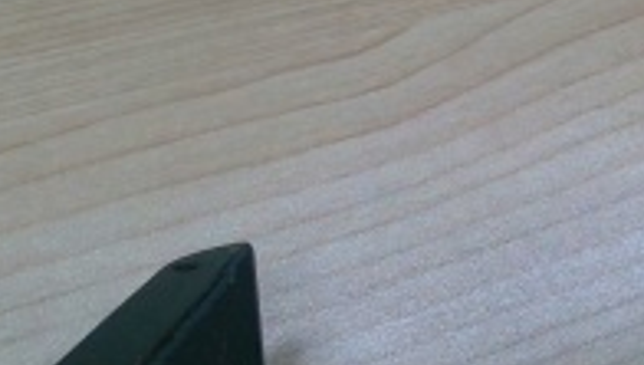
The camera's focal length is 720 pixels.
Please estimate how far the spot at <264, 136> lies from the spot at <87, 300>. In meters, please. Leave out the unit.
0.042
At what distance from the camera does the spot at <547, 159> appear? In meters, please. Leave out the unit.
0.125
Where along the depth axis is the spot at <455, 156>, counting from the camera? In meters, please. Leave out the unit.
0.129
